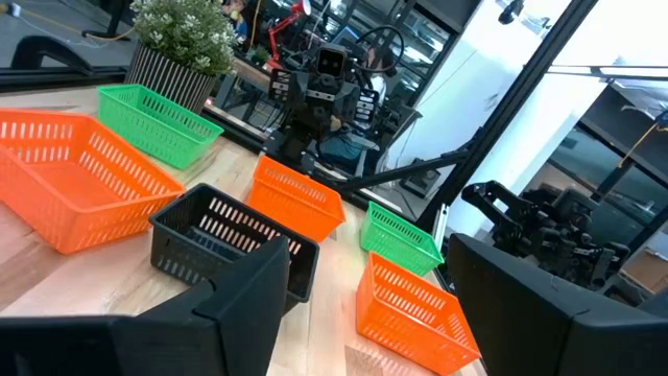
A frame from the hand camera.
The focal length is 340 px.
Operator: Distance between the point at column 504, row 297 and the point at column 619, row 186 please
A: 902 cm
B: 521 cm
Robot: B
Operator: Distance between the point at column 446, row 274 and the point at column 80, row 167 please
A: 66 cm
B: 36 cm
C: 20 cm
Robot: A
Operator: Distance between the point at column 591, row 39 and the point at column 633, row 34 please
A: 17 cm
B: 37 cm
Robot: B
Operator: Estimate the extra distance from the camera to the point at column 619, row 186 compared with the point at column 446, row 274.
A: 332 cm
B: 222 cm
Robot: A
Operator: As seen in the photo, which lies farther from the camera: the point at column 633, row 34 or the point at column 504, row 297?
A: the point at column 504, row 297
B: the point at column 633, row 34
Robot: B
Operator: How far away does the point at column 80, row 167 sit from the point where this was shot?
A: 38 cm
B: 9 cm
C: 18 cm
D: 4 cm
Robot: A
Operator: Work out which of the point at column 591, row 39 and the point at column 596, row 135 is closer to the camera.
A: the point at column 596, row 135
B: the point at column 591, row 39
Robot: B
